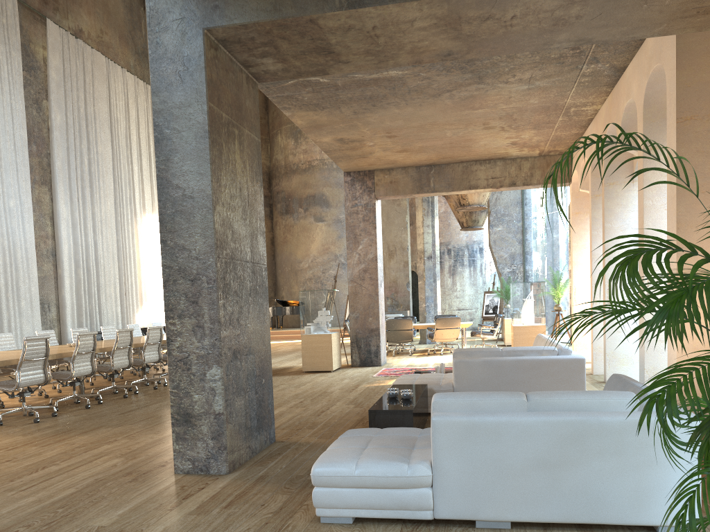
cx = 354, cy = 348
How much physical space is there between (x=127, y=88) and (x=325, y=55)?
16.3 meters

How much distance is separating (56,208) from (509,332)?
1203 centimetres

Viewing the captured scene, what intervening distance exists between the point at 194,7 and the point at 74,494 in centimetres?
357

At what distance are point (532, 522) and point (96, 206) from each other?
1665 cm

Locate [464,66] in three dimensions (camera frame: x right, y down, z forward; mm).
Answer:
(1226, -3150, 6796)

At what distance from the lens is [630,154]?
8334 mm

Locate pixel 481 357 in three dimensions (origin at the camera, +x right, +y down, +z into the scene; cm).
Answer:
(135, 10, 652)

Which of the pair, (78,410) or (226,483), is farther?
(78,410)

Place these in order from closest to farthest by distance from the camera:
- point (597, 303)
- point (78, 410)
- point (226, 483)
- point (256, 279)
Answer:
point (226, 483)
point (256, 279)
point (78, 410)
point (597, 303)

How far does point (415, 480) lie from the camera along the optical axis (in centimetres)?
334

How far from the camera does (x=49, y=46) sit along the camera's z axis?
15232 mm

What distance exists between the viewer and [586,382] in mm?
8721

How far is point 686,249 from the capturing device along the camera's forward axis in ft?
17.9

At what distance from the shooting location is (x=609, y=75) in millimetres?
7252

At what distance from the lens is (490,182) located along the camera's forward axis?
11.5 metres

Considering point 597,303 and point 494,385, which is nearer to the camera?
point 494,385

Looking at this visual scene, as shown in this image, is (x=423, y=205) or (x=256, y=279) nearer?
(x=256, y=279)

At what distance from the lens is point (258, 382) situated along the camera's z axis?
17.3ft

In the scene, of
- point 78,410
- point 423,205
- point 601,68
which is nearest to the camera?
point 601,68

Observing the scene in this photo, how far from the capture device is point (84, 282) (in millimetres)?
16341

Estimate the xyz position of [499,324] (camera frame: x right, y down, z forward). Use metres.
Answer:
(3.43, -0.56, 14.45)

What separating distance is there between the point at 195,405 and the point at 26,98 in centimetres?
1367

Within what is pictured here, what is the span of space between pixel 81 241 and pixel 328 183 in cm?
1198
